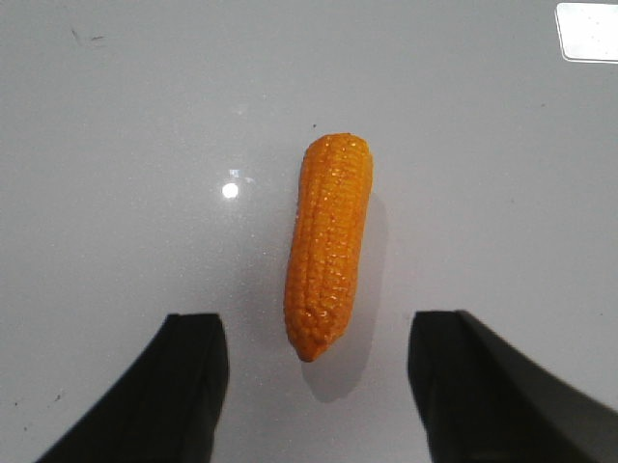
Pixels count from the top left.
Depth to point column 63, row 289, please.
29.3 centimetres
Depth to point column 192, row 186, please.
32.4 centimetres
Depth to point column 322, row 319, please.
23.3 centimetres
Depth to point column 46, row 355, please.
27.6 centimetres
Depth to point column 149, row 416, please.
8.0 centimetres
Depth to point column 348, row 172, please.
27.1 centimetres
